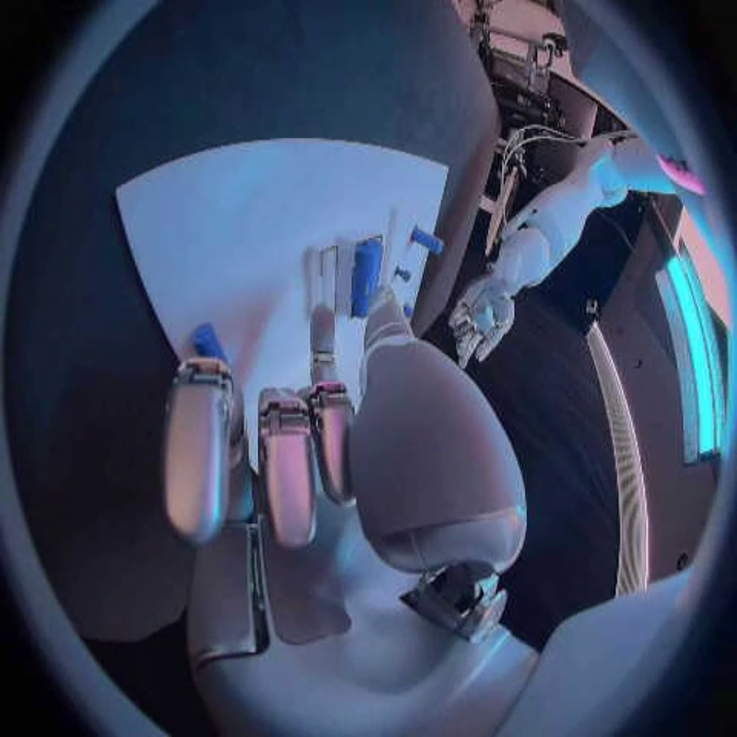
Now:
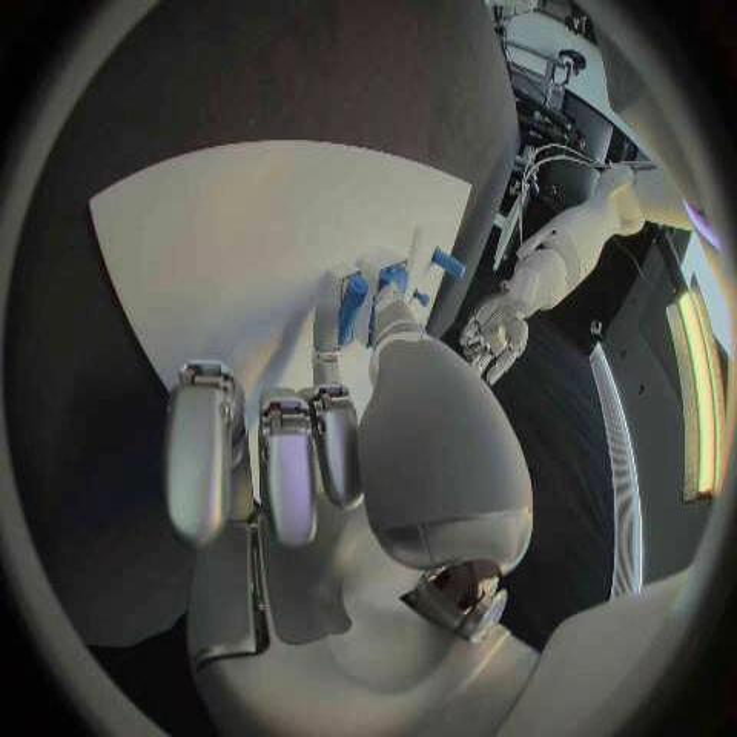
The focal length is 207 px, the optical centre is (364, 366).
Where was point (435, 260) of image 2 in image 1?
[415, 238]
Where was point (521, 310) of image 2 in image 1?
[507, 289]
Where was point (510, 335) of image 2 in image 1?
[497, 314]
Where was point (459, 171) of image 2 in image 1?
[432, 153]
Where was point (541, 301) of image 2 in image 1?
[525, 279]
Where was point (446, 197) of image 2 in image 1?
[423, 180]
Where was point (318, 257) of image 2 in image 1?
[300, 238]
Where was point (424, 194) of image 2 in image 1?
[399, 177]
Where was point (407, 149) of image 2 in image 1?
[378, 137]
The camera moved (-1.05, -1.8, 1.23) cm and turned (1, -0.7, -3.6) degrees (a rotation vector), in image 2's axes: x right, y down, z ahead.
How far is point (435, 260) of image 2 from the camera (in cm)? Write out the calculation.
Same point in image 1: (415, 238)
Lens distortion: too large to triangulate
Depth ≈ 24.5 cm
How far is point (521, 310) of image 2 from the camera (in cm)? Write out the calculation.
Same point in image 1: (507, 289)
Lens distortion: too large to triangulate
Depth ≈ 31.2 cm
